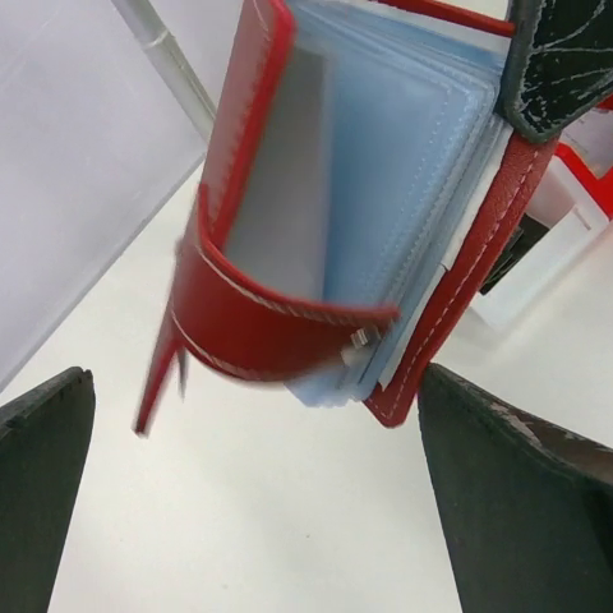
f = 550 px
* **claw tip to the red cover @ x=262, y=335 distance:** 0.04 metres
